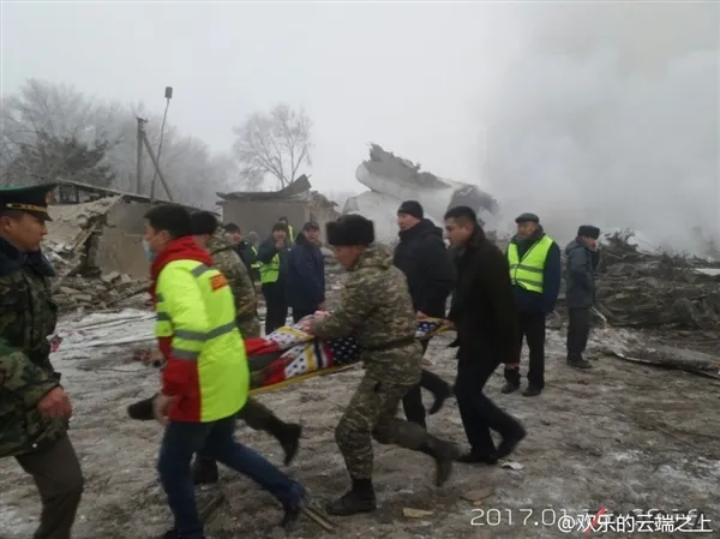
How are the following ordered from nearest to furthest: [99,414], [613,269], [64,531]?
[64,531], [99,414], [613,269]

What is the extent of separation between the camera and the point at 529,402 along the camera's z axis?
549cm

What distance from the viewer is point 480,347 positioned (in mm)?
3840

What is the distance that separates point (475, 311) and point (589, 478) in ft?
4.47

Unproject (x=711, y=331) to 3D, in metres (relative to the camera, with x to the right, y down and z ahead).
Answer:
(5.58, 0.99, 8.87)

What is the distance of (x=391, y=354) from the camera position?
10.5 feet

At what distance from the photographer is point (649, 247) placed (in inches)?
719

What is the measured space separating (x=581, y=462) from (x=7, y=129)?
1896 inches

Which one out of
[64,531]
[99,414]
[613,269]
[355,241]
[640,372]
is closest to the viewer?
[64,531]

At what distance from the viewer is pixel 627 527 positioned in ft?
10.5

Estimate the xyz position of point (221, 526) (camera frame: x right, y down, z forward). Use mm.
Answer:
(-793, 1469, 3193)

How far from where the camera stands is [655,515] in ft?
10.9

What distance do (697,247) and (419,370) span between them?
20.0 metres

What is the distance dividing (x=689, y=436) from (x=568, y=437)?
1.02 meters

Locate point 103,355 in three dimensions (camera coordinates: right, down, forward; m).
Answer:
(-3.56, 1.20, 7.76)

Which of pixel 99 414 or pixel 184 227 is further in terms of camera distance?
pixel 99 414

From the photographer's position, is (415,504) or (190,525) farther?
(415,504)

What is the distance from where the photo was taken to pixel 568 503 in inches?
136

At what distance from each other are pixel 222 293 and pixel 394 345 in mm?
1047

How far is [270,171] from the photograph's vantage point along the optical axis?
54656 millimetres

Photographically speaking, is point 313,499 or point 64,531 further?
point 313,499

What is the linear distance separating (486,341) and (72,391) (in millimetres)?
4618

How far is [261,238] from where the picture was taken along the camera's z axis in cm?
2148
